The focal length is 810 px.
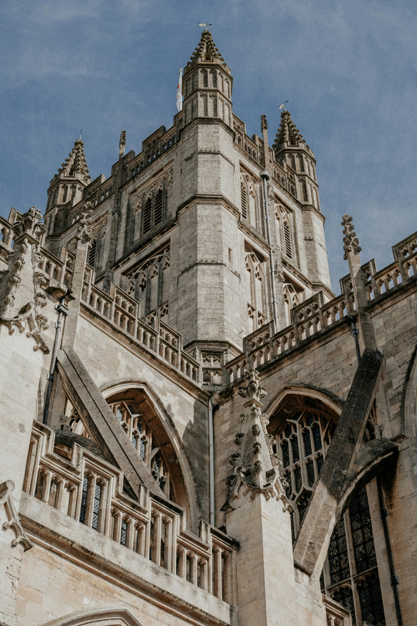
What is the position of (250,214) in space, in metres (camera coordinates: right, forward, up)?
(1.40, 27.02, 3.26)

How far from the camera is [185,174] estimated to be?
2611cm

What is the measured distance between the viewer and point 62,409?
12.7 metres

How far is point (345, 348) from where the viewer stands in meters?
14.8

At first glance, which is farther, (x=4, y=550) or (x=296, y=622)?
(x=296, y=622)

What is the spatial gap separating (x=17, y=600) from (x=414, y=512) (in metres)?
6.86

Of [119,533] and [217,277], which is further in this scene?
[217,277]

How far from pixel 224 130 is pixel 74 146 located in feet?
42.1

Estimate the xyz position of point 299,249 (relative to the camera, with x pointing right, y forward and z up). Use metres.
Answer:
(3.17, 28.52, 2.24)

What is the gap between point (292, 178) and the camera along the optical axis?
3164 cm

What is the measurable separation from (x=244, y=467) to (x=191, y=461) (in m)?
5.11

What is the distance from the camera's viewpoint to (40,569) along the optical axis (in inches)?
281

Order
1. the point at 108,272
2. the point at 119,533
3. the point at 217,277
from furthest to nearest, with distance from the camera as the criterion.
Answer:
the point at 108,272 > the point at 217,277 > the point at 119,533

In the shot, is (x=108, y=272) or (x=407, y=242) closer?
(x=407, y=242)

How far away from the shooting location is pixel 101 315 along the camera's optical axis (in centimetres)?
1482

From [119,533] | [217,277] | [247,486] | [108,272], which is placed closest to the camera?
[119,533]

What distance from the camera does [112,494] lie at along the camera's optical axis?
27.5 feet

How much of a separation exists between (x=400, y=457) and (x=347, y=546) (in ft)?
5.73

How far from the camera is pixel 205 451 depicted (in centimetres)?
1570

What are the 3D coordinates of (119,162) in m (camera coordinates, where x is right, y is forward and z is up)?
(-3.43, 31.45, 5.82)

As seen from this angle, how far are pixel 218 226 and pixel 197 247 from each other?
3.59 ft

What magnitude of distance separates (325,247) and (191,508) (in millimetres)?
17174

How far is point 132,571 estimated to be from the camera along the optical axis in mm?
7961
